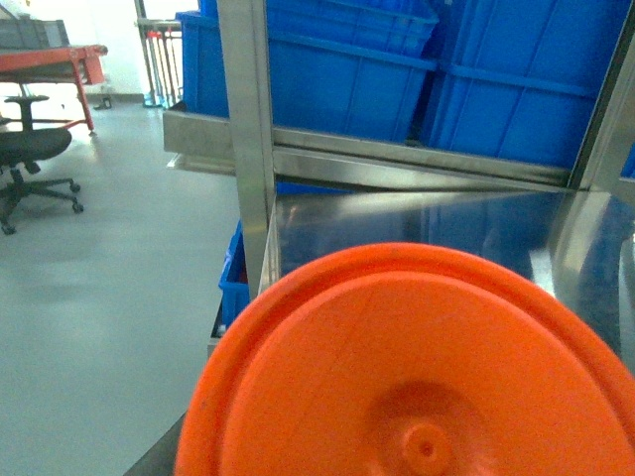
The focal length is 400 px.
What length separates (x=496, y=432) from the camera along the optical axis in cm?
7.5

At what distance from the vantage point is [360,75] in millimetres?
748

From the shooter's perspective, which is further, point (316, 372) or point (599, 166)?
point (599, 166)

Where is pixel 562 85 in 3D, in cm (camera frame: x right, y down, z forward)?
(42.9, -29.0, 70.9)

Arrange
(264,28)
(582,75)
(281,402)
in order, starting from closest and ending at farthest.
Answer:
(281,402), (264,28), (582,75)

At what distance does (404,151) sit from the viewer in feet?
2.427

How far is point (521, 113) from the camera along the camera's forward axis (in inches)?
29.25

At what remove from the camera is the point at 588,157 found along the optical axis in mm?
711

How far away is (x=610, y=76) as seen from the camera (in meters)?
0.653

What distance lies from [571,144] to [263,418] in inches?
35.06

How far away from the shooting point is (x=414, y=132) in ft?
2.829

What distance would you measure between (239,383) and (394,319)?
33 mm

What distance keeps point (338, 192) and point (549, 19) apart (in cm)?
46.0

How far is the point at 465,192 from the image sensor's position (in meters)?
0.725

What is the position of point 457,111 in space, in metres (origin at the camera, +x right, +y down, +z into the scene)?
(0.250, -0.252, 0.739)

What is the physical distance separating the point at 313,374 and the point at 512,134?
81.5 cm

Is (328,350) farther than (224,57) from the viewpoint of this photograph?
No
